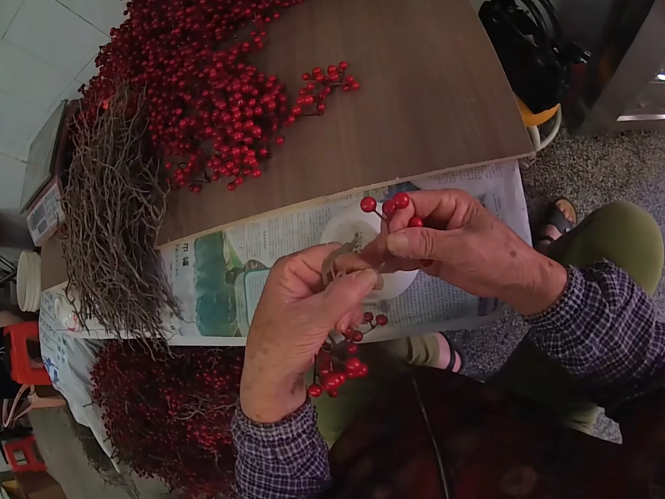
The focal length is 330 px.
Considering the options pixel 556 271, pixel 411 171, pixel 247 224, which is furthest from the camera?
pixel 247 224

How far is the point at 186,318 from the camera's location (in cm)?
46.5

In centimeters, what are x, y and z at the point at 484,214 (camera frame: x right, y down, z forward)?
(10.9, -2.6, 22.2)

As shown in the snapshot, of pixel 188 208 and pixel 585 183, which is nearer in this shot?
pixel 188 208

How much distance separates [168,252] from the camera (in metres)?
0.496

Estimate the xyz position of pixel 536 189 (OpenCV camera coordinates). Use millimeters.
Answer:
(531, -160, 744)

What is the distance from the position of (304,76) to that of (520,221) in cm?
32.2

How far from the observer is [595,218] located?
0.310m

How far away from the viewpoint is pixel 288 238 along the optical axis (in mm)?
417

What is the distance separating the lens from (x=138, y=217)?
0.467m

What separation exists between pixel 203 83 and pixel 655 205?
1.125 m

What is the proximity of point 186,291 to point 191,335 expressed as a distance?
0.222 feet

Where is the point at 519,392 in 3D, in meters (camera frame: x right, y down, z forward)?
(0.227, 0.181, 0.338)

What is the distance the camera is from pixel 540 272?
0.219 meters

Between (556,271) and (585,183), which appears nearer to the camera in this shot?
(556,271)

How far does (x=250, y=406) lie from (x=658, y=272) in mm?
455

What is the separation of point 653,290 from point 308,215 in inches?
17.46

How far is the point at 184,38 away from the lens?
1.465 ft

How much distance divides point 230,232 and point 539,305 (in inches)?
15.37

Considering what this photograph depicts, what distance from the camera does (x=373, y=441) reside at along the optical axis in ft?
1.109

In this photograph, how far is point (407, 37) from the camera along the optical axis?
1.224 ft

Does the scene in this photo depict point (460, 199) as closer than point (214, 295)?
Yes

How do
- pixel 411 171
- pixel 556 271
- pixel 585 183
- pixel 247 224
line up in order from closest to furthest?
1. pixel 556 271
2. pixel 411 171
3. pixel 247 224
4. pixel 585 183
